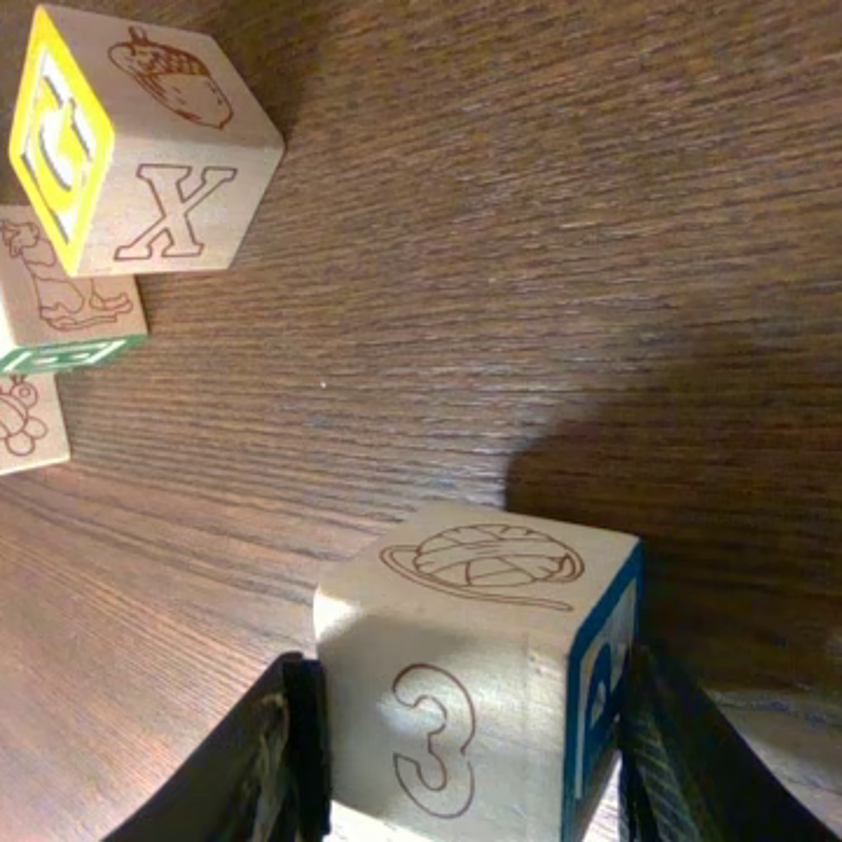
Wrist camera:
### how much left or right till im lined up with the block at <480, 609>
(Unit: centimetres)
right: 0.4 centimetres

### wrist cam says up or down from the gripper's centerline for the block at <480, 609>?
up

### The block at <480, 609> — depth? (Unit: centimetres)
8.3 centimetres

